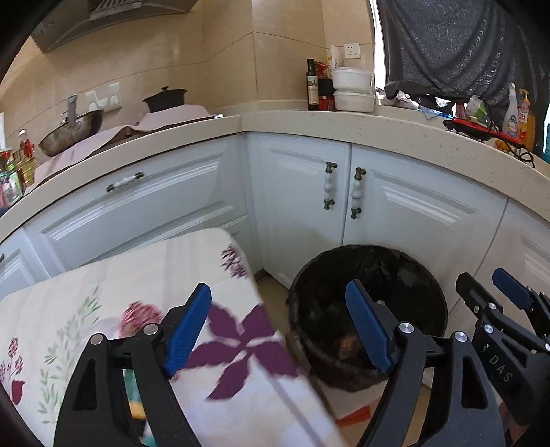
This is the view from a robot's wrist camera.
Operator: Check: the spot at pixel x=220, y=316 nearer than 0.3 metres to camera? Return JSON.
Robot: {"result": true}
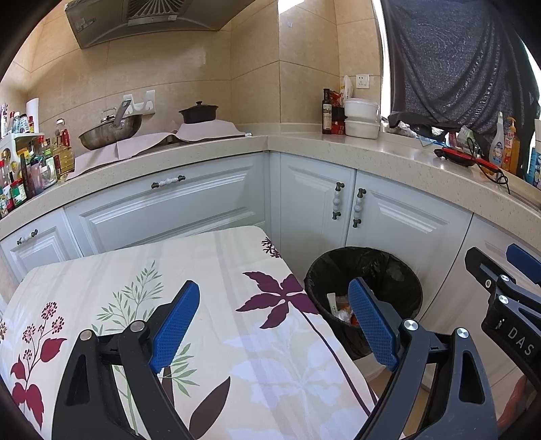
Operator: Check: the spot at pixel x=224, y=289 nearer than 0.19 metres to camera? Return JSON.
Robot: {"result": false}
